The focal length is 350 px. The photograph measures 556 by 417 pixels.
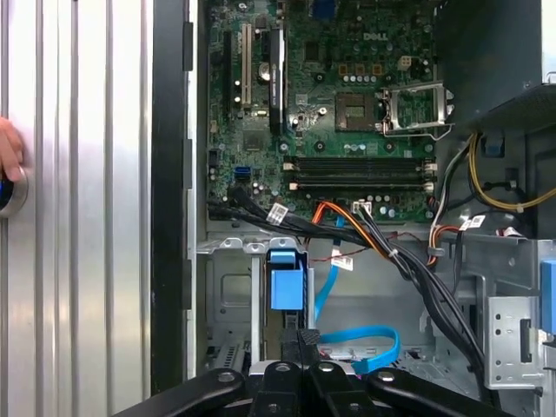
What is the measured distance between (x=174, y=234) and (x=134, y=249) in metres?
0.20

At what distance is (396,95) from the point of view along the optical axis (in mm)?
364

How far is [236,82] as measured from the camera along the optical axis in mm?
361

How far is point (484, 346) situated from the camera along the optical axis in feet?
0.75

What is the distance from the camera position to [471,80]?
31.4cm

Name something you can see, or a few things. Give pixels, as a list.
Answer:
- loose blue ribbon cable (360,335)

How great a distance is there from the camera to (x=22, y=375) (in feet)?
1.26

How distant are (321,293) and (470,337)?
122 millimetres

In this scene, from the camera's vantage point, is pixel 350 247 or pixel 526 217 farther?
pixel 526 217

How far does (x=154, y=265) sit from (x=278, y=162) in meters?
0.20

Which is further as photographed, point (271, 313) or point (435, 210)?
point (435, 210)

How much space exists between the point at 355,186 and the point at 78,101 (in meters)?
0.33

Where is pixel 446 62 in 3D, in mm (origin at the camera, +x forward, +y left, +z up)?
(359, -179, 157)

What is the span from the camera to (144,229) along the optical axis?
38.9cm

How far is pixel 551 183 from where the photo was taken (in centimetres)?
34.7

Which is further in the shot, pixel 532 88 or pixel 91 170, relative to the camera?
pixel 91 170

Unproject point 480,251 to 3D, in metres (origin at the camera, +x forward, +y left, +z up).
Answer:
(0.287, -0.172, -0.033)

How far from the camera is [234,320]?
0.38m
